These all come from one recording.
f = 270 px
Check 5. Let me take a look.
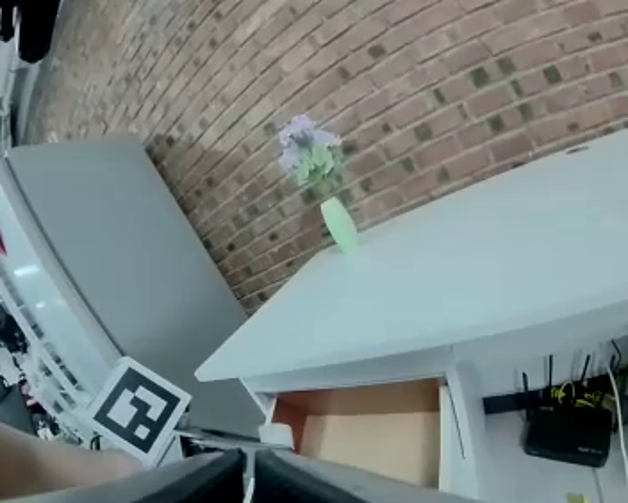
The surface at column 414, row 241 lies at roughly 0.513 metres from the camera.
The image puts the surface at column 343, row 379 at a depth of 0.345 metres.
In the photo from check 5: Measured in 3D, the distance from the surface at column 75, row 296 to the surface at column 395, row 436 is 0.798 metres.
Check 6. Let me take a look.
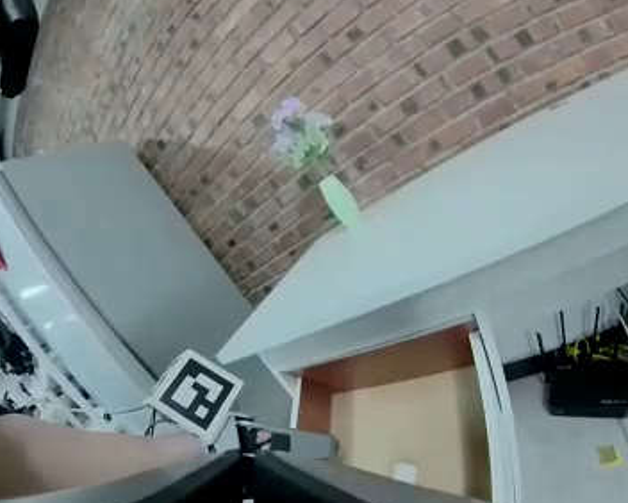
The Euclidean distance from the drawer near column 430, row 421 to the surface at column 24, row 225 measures 1.009 metres.
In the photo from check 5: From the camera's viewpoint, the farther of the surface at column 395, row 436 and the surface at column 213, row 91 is the surface at column 213, row 91.
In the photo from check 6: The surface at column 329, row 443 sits 0.245 metres from the camera.
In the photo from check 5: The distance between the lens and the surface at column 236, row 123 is 0.888 metres.
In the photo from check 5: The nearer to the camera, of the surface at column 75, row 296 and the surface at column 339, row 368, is the surface at column 339, row 368.
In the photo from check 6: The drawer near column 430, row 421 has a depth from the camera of 0.366 metres.
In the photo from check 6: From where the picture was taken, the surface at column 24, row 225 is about 0.465 metres away.
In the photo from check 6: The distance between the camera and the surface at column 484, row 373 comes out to 0.290 metres.
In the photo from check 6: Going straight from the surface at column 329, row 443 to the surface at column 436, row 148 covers 0.799 metres.
